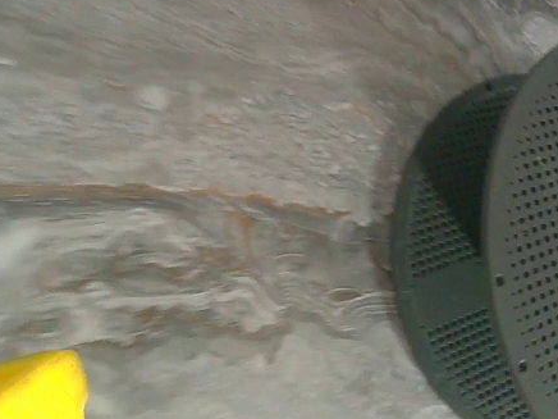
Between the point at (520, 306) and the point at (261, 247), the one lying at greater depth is the point at (261, 247).
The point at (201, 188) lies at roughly twenty-one centimetres from the camera.
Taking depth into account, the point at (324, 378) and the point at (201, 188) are nine centimetres apart.
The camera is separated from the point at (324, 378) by twenty-one centimetres.
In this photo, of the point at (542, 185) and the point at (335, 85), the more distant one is the point at (335, 85).
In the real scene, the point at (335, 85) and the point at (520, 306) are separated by twelve centimetres, point to point.
